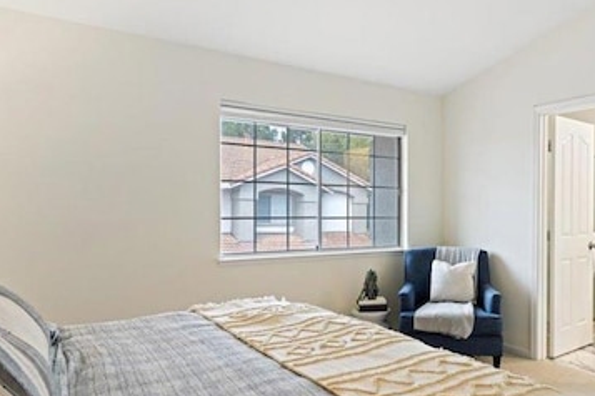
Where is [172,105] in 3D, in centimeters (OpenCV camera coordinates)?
(-84, -64, 347)

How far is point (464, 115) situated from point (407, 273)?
5.19ft

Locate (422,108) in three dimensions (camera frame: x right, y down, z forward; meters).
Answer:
(1.23, -0.86, 4.51)

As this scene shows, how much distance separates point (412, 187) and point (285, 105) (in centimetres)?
145

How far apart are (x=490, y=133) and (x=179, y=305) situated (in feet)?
9.56

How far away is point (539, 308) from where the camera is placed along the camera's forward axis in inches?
143

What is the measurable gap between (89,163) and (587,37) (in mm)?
3538

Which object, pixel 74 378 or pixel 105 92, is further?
pixel 105 92

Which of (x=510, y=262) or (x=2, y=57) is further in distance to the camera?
(x=510, y=262)

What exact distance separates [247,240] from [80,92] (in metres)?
1.53

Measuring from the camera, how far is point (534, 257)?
3662 mm

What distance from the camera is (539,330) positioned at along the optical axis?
3.65 metres

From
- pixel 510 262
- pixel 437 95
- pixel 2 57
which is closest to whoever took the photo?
pixel 2 57

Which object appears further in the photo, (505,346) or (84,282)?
(505,346)

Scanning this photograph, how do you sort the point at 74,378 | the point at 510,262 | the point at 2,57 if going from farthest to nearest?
the point at 510,262 > the point at 2,57 > the point at 74,378

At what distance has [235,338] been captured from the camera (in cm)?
201

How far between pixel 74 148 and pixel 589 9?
11.9ft

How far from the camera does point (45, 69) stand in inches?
123

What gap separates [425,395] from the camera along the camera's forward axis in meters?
1.27

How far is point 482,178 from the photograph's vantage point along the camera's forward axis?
163 inches

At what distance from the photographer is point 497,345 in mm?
3373

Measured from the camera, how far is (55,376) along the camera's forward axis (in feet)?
4.96

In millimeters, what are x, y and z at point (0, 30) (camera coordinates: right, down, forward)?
(-1679, -963, 3030)
